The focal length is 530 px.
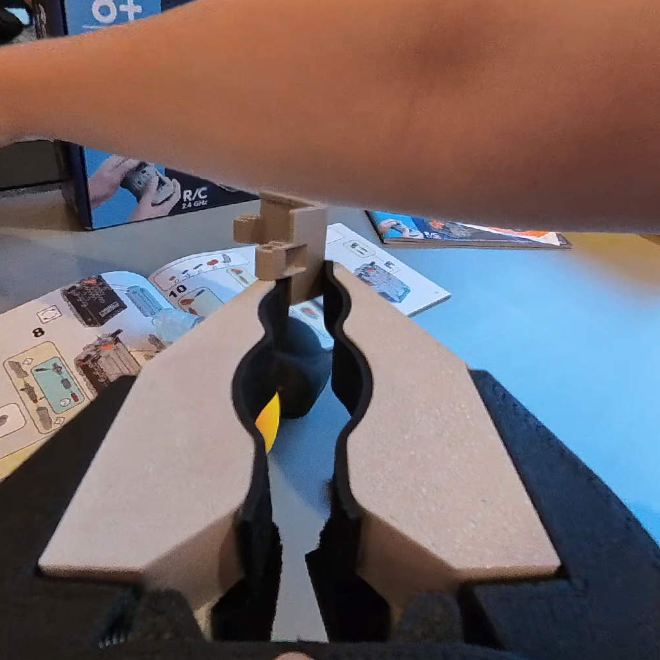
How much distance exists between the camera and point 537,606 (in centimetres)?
6.2

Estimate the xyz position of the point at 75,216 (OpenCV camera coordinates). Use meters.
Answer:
(-0.201, -0.090, 0.406)

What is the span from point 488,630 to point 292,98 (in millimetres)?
185

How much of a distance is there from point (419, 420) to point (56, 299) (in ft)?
0.94

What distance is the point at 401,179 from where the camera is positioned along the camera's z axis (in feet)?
0.67

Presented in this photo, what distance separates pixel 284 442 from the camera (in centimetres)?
27.0

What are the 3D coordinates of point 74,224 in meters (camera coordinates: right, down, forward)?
(-0.199, -0.082, 0.399)

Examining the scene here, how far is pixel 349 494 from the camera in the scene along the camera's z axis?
0.242 ft

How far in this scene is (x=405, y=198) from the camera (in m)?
0.21

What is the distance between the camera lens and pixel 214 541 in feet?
0.22

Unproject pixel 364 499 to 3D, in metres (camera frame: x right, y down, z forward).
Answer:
(0.005, 0.023, 0.073)

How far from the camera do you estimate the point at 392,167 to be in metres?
0.20

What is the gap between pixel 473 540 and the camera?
0.224 ft

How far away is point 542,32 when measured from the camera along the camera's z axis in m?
0.17
